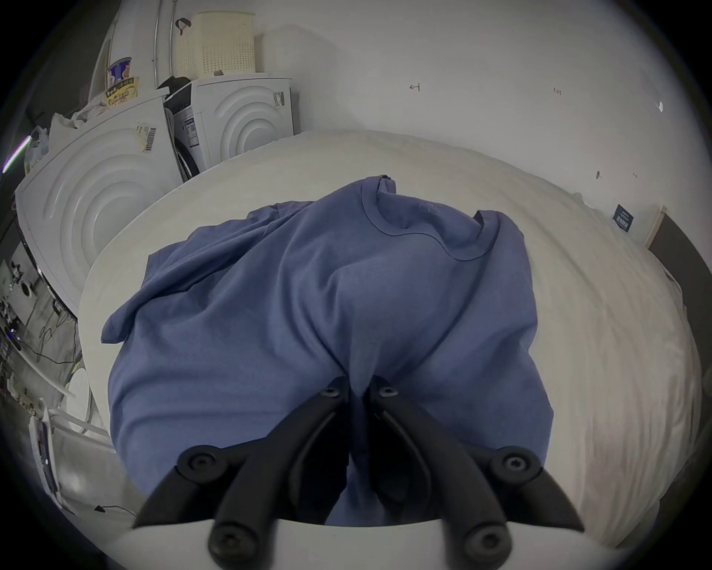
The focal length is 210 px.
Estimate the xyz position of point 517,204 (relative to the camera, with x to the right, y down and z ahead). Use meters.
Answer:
(0.290, -0.146, 0.290)

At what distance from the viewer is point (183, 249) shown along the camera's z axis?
0.590 feet

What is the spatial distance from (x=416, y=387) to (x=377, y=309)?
0.052 meters

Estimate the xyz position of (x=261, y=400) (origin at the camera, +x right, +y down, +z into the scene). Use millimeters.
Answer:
(-56, 68, 105)

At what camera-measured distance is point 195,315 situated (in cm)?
13.2

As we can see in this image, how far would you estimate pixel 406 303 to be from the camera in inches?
5.20

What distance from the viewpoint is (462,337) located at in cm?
12.1

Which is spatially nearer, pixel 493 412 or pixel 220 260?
pixel 493 412

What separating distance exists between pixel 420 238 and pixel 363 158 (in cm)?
32.5

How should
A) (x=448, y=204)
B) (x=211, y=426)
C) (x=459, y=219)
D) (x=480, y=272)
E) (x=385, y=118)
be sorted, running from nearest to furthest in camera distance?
(x=211, y=426), (x=480, y=272), (x=459, y=219), (x=448, y=204), (x=385, y=118)

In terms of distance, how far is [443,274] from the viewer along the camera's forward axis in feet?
0.510

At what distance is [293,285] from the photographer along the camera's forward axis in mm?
144

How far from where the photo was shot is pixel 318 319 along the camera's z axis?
0.418 feet

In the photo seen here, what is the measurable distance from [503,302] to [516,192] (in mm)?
370

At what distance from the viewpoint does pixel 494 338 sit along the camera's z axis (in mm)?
120

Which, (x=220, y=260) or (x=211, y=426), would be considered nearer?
(x=211, y=426)

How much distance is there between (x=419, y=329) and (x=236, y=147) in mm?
911

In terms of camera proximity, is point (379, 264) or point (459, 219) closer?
point (379, 264)

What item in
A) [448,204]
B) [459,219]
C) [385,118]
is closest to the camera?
[459,219]

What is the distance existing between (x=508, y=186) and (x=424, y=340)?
459 mm

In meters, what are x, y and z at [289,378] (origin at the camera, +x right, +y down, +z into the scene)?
(-0.039, 0.054, 0.113)

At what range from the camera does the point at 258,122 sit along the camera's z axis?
2.164 ft

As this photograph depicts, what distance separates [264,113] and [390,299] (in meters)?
1.014
